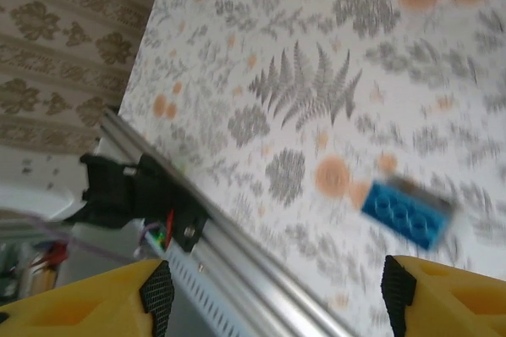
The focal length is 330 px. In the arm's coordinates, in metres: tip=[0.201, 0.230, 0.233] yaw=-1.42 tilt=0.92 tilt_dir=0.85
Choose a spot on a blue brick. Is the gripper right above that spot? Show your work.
Blue brick: pixel (421, 223)
Where the gripper would land: (456, 235)
Offset right in the image ≈ -0.019 m
Offset up in the image ≈ 0.009 m
Image right, in the arm's axes = (cos(yaw), sin(yaw)) = (cos(-1.42), sin(-1.42)) = (0.150, -0.989)
Image up, in the arm's axes = (-sin(yaw), cos(yaw)) = (0.989, 0.150)
Move = offset right × image right + offset up × image up = -0.019 × (0.150, -0.989) + 0.009 × (0.989, 0.150) = (0.006, 0.020) m
Target = tip + move = (0.201, 0.230) + (0.006, 0.020) = (0.207, 0.250) m
Distance to move = √(0.006² + 0.020²) = 0.021 m
Lined up (within 0.02 m)? 0.021 ≥ 0.02, so no
